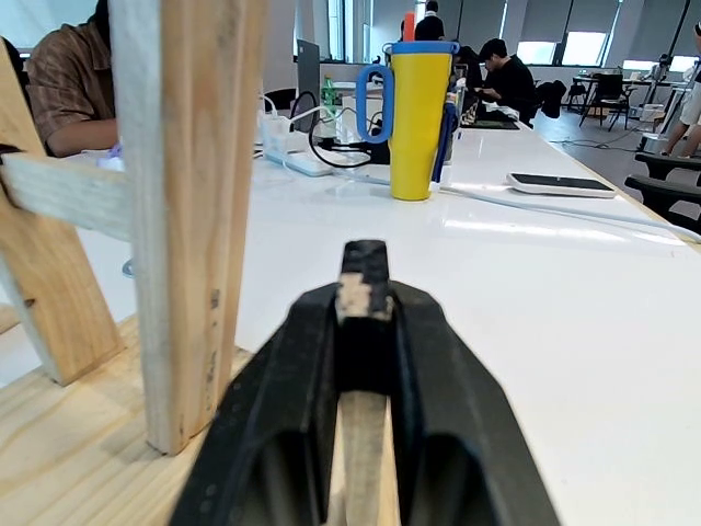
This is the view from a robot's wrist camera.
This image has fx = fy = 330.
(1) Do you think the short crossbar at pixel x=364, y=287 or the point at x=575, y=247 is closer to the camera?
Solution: short crossbar at pixel x=364, y=287
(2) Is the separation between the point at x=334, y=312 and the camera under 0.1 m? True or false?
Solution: True
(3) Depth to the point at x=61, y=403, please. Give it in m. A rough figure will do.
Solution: 0.17
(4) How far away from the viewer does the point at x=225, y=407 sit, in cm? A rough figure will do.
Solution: 6
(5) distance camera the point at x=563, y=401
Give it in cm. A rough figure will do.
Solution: 20
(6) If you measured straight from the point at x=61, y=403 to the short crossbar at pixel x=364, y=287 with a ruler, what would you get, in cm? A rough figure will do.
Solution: 19
